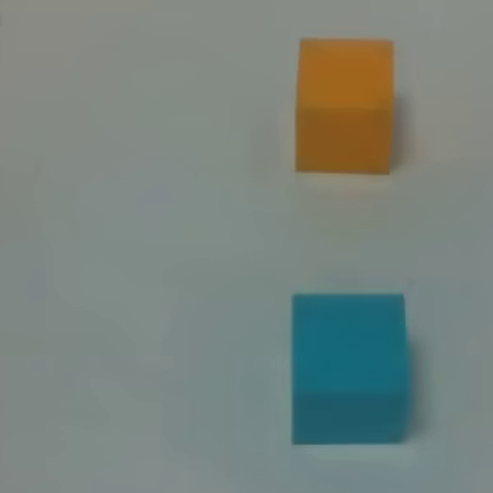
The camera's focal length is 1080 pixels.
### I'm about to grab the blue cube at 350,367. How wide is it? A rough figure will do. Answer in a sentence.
That'd be about 4 cm.

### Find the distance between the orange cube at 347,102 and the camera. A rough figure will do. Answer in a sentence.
The orange cube at 347,102 sits about 44 cm away.

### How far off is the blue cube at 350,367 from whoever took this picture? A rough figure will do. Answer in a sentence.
The camera is 37 cm from the blue cube at 350,367.

